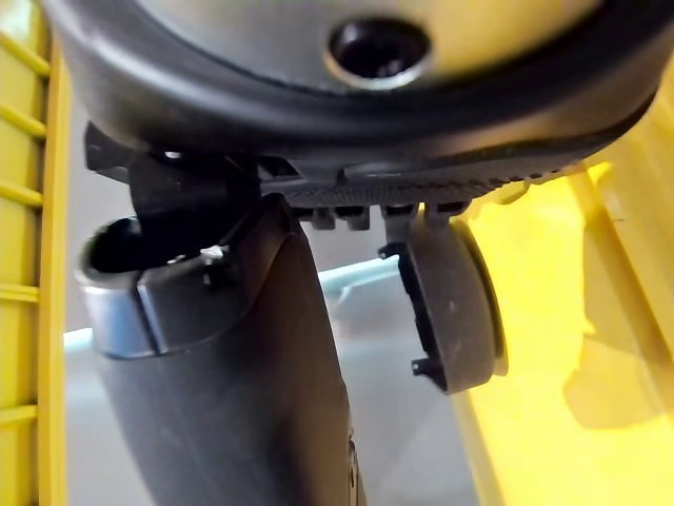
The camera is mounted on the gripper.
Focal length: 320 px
> Which is the more faraway one, the spot at column 219, row 248 or the spot at column 322, row 198?
The spot at column 322, row 198
> From where this photo was taken, how far away is the spot at column 294, row 217?
74 millimeters
> distance from the spot at column 322, row 198 to the spot at column 294, row 217?
9 millimeters
> Estimate the camera's range to the spot at column 575, row 59.
49 millimeters
> what's the gap in depth from the spot at column 189, row 47 to the spot at column 296, row 254
24 millimeters
> Tell me how far it is between the spot at column 219, row 248 and the spot at column 575, row 59.
62 millimeters
> how far away is the spot at column 189, row 47 from the spot at column 279, row 167
24 millimeters
> Find the distance between the spot at column 279, row 167 and the camera.
64 millimeters
